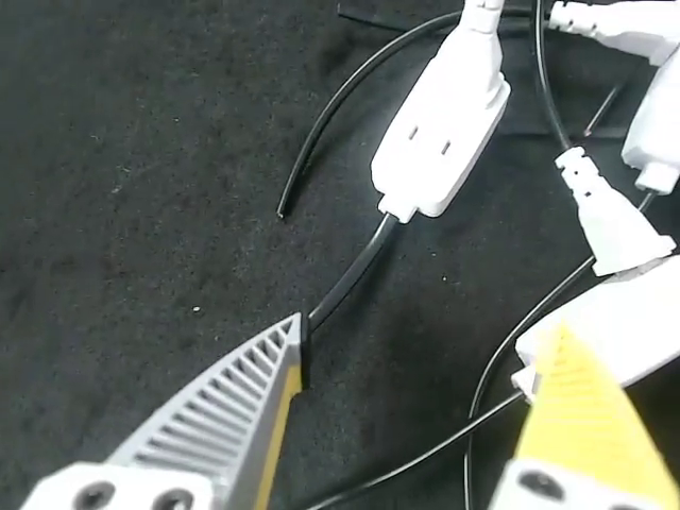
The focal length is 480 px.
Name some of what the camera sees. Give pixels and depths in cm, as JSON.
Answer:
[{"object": "outlet socket", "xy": [441, 116], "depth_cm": 15.9}, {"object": "plug", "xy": [612, 218], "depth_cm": 14.2}]

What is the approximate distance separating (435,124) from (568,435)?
0.332 ft

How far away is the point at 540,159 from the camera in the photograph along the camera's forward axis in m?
0.17

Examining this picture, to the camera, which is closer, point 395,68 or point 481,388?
point 481,388

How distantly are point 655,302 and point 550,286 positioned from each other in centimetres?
3.3

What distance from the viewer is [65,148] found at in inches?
8.21

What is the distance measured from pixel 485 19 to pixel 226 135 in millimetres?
105

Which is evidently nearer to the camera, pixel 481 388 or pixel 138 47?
pixel 481 388

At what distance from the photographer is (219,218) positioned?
0.19m

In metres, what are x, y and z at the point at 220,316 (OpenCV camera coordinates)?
(-0.040, 0.025, 0.178)

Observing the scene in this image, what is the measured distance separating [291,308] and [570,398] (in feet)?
0.31

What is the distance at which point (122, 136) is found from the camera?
20.5 centimetres

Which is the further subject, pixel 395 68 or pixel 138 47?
pixel 138 47

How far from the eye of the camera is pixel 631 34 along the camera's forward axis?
0.14 metres

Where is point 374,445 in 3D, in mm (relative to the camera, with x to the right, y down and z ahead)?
(15, 64, 158)

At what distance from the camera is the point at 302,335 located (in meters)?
0.12

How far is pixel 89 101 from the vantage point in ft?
0.70

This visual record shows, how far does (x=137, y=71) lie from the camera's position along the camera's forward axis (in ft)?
0.70
